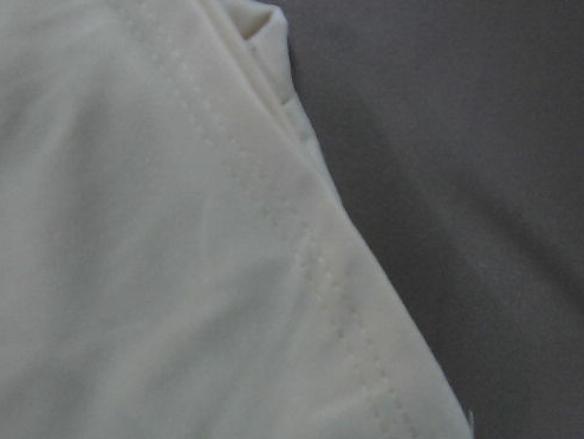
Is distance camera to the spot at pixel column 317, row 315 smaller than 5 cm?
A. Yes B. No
B
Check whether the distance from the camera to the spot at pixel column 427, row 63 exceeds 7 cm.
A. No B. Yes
B
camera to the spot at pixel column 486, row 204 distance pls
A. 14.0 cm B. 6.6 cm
A
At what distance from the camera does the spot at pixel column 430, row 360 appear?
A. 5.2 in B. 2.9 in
A
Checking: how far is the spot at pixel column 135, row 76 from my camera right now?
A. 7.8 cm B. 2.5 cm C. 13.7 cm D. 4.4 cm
C
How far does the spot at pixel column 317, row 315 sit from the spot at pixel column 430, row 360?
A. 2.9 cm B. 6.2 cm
A
